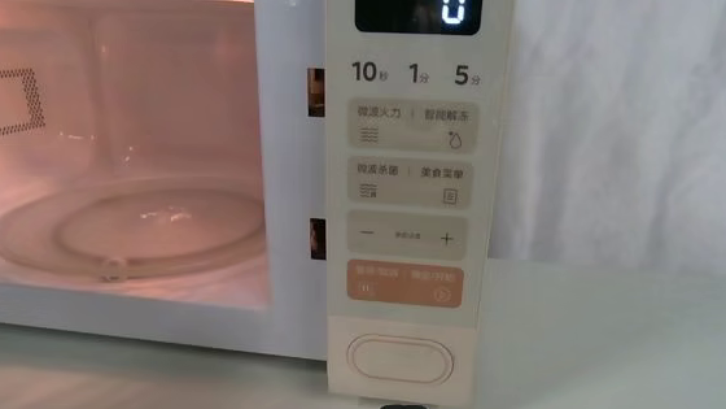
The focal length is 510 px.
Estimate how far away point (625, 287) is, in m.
0.461
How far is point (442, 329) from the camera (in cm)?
26.7
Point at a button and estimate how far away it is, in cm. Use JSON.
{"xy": [397, 359], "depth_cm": 27.8}
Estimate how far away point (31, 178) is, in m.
0.481
